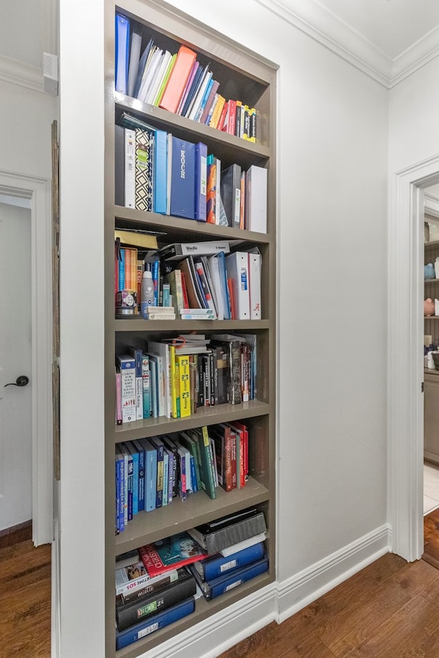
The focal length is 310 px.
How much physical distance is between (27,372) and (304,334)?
1709mm

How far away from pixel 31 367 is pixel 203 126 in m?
1.65

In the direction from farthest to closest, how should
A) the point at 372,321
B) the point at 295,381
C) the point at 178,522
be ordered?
the point at 372,321 > the point at 295,381 > the point at 178,522

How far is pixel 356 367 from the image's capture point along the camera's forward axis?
1601 millimetres

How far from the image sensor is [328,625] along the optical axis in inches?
51.5

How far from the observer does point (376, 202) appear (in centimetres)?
167

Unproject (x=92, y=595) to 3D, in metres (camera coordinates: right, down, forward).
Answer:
(-0.40, 0.83, 0.97)

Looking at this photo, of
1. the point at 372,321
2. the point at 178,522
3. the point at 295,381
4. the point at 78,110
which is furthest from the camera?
the point at 372,321

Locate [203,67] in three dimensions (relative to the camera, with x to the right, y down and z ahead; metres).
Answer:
(-0.07, -1.09, 1.29)

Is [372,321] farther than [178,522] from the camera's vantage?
Yes

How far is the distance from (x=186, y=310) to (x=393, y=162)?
146 cm

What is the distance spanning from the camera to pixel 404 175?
1.65 metres

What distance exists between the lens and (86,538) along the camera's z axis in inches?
37.8

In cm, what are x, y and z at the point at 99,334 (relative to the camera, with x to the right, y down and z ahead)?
(-37, 2, 97)

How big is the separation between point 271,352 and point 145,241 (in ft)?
2.23

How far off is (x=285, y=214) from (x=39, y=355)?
154 centimetres

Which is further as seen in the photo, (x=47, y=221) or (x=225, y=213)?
(x=47, y=221)

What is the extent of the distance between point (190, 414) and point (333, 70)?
67.3 inches

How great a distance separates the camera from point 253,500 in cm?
128

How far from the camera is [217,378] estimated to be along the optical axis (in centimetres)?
133

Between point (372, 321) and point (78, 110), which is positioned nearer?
point (78, 110)

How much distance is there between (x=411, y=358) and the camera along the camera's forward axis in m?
1.67

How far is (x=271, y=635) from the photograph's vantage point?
127cm
